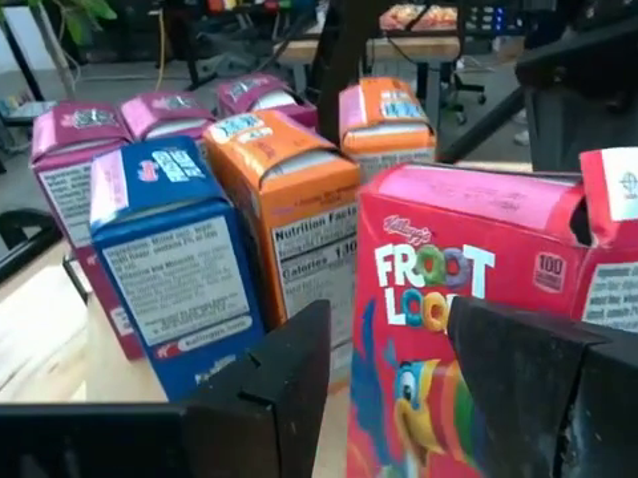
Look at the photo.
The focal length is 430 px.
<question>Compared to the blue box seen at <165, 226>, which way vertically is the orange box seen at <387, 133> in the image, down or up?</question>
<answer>Up.</answer>
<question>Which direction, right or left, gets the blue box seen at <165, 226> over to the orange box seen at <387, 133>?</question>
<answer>Right.</answer>
